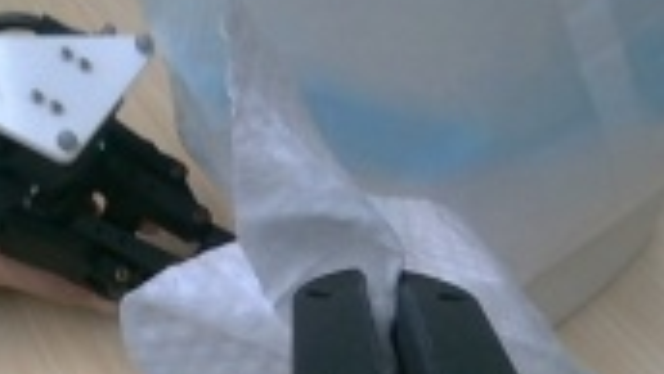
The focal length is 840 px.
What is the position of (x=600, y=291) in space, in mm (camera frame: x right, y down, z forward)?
(117, 46, 369)

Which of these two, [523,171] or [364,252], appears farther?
[523,171]

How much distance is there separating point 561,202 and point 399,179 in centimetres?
5.1

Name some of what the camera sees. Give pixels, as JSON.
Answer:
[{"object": "paper", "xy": [249, 337]}]

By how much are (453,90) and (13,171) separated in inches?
7.19

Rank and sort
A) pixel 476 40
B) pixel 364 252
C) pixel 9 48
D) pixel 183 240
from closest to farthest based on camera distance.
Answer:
pixel 364 252
pixel 476 40
pixel 9 48
pixel 183 240

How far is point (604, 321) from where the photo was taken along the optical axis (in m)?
0.363

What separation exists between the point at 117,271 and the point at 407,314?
25.3 cm

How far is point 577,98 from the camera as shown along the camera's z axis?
224 millimetres

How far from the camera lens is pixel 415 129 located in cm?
22.9

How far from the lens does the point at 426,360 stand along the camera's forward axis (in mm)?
85

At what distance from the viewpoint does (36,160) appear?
31.3cm

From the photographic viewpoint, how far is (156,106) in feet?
1.640

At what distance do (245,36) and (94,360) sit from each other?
0.276 meters

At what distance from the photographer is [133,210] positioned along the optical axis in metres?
0.363

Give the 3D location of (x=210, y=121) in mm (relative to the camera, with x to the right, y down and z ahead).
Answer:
(-39, -20, 270)

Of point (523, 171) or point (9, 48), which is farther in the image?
point (9, 48)

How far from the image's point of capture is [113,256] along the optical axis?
1.092 ft
